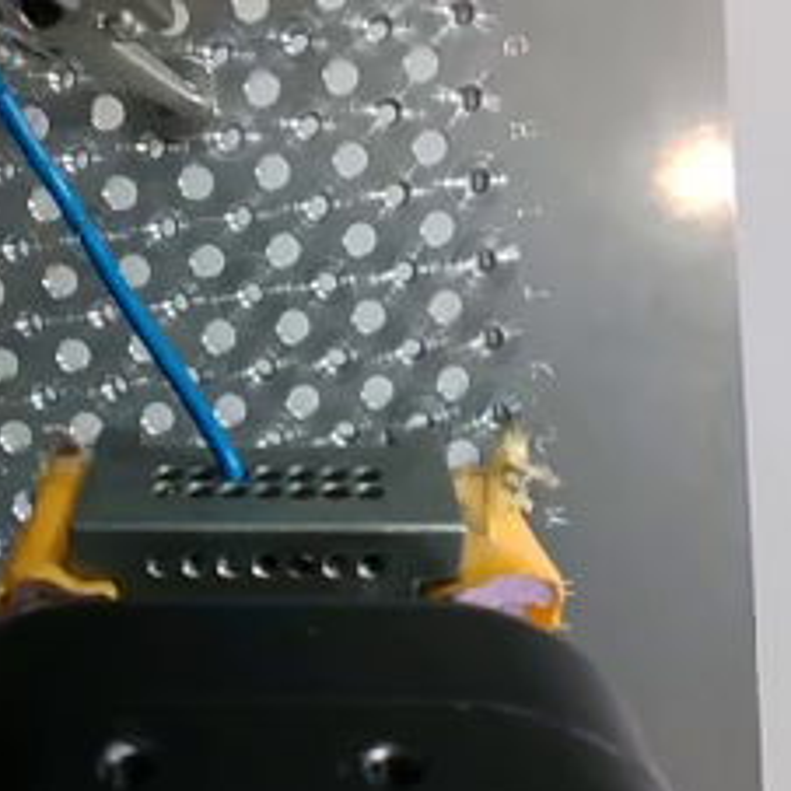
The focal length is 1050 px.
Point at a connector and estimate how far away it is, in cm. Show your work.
Pixel: (260, 498)
Opposite edges: (75, 516), (460, 516)
Apparent size = 460 - 75 = 385 px
True size: about 4.2 cm
Distance = focal length * true size / apparent size = 1050 * 4.2 / 385 = 11.5 cm
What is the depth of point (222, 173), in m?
0.269
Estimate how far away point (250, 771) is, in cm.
7.1
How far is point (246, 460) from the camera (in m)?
0.123
